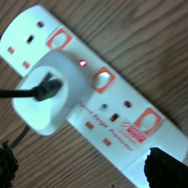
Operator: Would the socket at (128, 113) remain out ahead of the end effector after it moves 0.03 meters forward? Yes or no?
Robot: yes
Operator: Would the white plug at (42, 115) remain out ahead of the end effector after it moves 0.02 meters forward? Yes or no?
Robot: yes
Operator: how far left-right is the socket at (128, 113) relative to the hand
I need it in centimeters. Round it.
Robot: 4 right
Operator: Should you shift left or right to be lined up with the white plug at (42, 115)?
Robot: left
